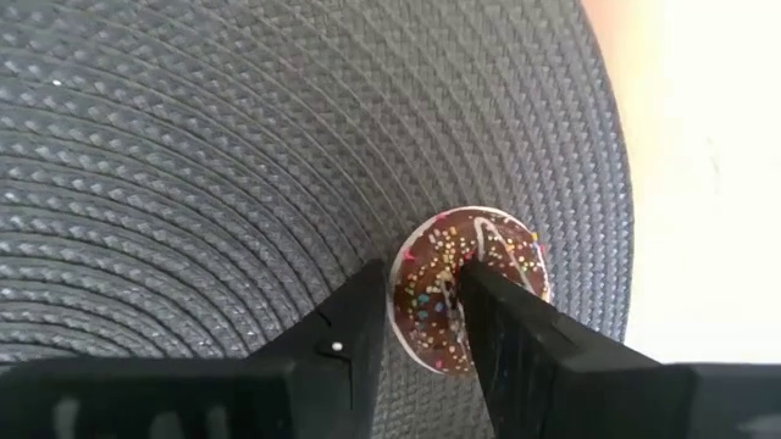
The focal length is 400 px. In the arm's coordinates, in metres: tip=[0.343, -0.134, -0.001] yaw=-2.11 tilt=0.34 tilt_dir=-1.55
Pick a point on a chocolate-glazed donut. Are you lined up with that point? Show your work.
Chocolate-glazed donut: at (470, 232)
Spot straight below the gripper: (427, 286)
Offset right in the image ~ 0.011 m
Offset up in the image ~ 0.015 m
Image right, in the arm's axes = (cos(yaw), sin(yaw)) = (cos(-2.11), sin(-2.11)) = (-0.513, -0.858)
Image up, in the arm's axes = (-sin(yaw), cos(yaw)) = (0.858, -0.513)
Move = offset right * image right + offset up * image up = 0.011 * (-0.513, -0.858) + 0.015 * (0.858, -0.513) = (0.007, -0.017) m
New position = tip + move = (0.343, -0.134) + (0.007, -0.017) = (0.350, -0.151) m
Length of the move = sqrt(0.007**2 + (-0.017)**2) = 0.018 m
Lined up (within 0.02 m)? 0.018 < 0.02, so yes
